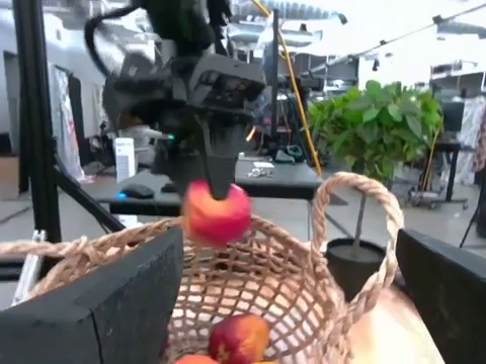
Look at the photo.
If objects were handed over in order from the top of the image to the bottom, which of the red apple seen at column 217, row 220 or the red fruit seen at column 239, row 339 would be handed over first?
The red apple
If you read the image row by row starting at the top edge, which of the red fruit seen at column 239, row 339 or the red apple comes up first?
The red apple
